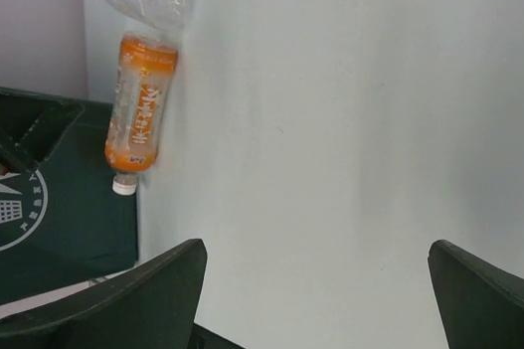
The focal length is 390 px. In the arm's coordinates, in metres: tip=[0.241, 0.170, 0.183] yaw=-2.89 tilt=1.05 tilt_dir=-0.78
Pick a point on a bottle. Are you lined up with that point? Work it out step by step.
Bottle: at (148, 59)
Where the gripper would land if lowered straight down: (476, 216)
Error right in the picture ≈ -0.369 m
Error up in the picture ≈ 0.173 m
Picture right, in the arm's axes = (cos(yaw), sin(yaw)) = (cos(-2.89), sin(-2.89)) = (-0.969, -0.249)
Picture up, in the arm's axes = (-sin(yaw), cos(yaw)) = (0.249, -0.969)
Move = error right × picture right + error up × picture up = -0.369 × (-0.969, -0.249) + 0.173 × (0.249, -0.969) = (0.401, -0.076) m
Goal = tip + move = (0.241, 0.170) + (0.401, -0.076) = (0.642, 0.094) m
Distance to move = √(0.401² + (-0.076)²) = 0.408 m
Lined up (within 0.02 m)? 0.408 ≥ 0.02, so no
